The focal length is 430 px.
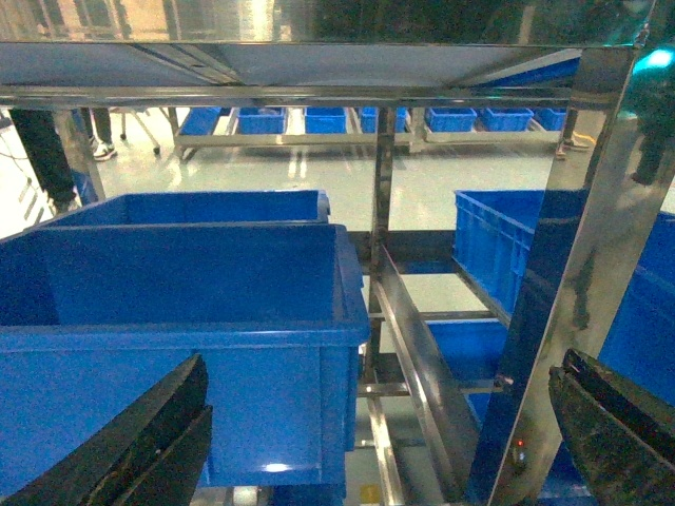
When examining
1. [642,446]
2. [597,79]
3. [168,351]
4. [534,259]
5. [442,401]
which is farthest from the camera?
[442,401]

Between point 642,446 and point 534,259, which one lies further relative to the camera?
point 534,259

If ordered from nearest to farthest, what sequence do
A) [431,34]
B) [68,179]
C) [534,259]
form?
[431,34]
[534,259]
[68,179]

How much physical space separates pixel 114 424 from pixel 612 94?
0.207 metres

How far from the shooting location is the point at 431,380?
558 mm

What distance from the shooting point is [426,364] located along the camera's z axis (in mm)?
588

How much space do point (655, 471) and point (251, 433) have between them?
0.352 m

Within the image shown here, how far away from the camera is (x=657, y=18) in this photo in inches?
6.13

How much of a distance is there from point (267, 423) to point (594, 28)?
35.1 cm

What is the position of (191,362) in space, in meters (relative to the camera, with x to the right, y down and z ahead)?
(-0.036, 0.023, 0.099)

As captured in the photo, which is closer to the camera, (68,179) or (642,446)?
(642,446)

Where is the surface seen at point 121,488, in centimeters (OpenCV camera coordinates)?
(-3.7, 3.7, 7.0)

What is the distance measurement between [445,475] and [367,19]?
0.453 m

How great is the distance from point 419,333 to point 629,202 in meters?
0.465

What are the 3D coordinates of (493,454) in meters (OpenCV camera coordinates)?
(0.106, 0.140, 0.310)

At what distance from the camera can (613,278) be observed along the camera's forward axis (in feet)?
0.723

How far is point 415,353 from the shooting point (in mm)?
633

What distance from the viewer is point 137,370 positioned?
34.2 centimetres

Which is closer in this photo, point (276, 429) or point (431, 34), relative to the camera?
point (431, 34)

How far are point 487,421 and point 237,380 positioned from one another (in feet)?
0.653

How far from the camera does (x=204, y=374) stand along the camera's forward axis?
0.102 meters

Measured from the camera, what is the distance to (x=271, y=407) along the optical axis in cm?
36.5

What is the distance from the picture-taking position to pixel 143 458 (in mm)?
75
